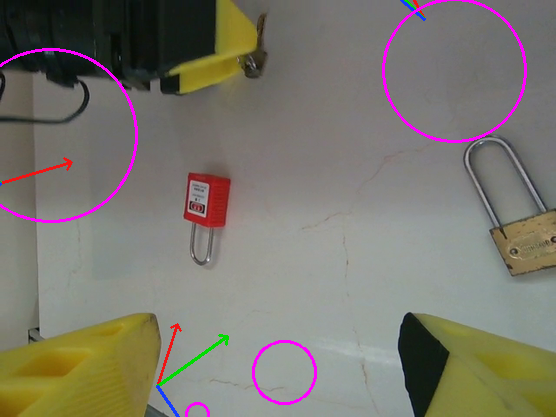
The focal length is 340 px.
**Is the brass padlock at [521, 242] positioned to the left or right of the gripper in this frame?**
My answer: right.

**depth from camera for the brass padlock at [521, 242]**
About 17 cm.

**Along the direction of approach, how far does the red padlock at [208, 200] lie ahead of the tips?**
20 cm.

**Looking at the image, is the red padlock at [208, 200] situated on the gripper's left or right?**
Left, as far as I can tell.

